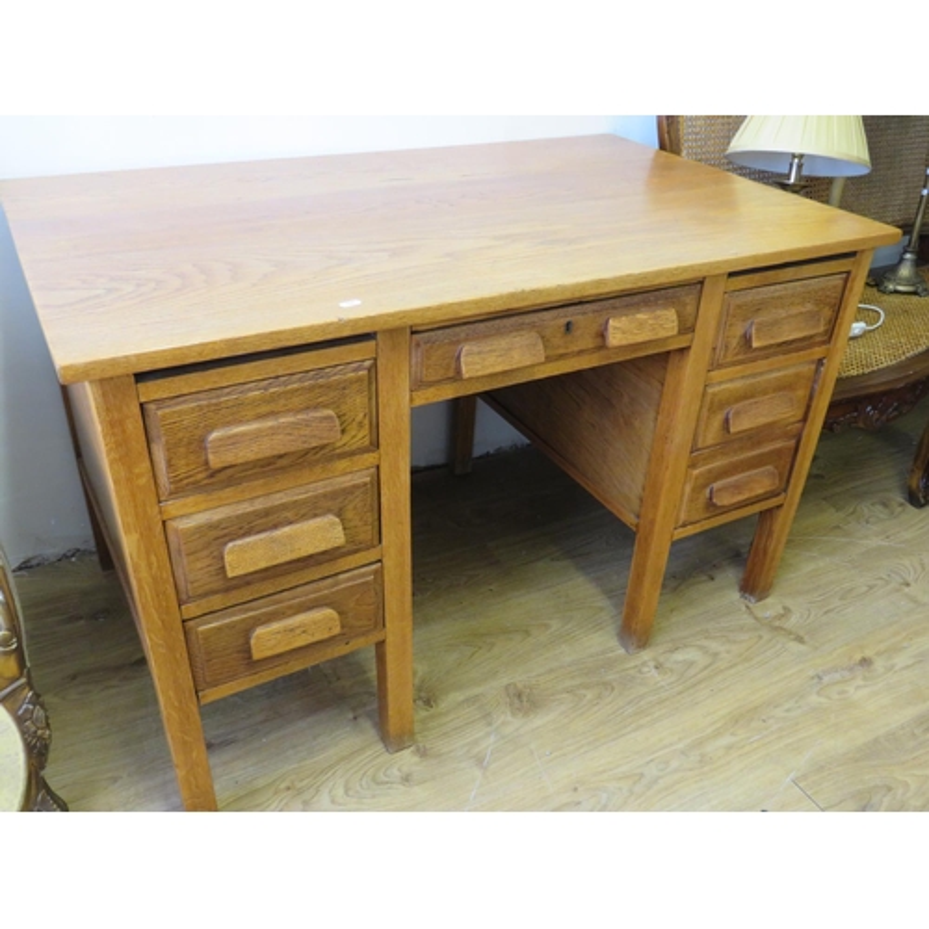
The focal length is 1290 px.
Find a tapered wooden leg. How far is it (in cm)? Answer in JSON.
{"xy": [143, 567], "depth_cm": 189.2}
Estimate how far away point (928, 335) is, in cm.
290.8
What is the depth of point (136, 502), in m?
1.84
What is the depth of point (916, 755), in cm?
246.5
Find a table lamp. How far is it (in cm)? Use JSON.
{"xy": [803, 149], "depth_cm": 267.5}
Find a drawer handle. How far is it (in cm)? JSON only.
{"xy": [272, 437], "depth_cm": 187.7}
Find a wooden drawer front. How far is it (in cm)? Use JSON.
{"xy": [549, 335], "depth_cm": 205.5}
